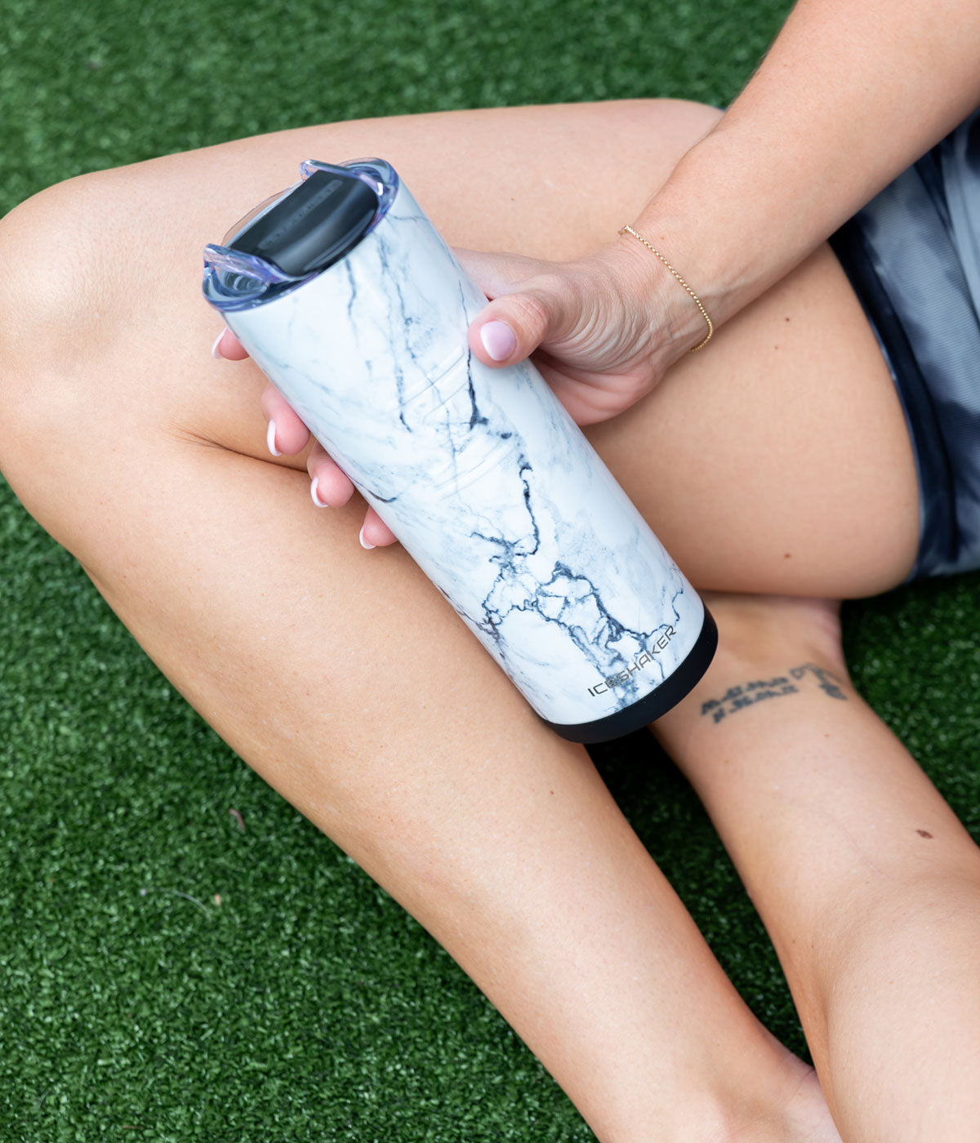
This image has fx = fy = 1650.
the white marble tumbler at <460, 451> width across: 3 in.
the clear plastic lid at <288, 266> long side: 3 in.
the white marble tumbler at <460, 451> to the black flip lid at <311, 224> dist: 3 in.
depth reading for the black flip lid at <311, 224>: 20 in.
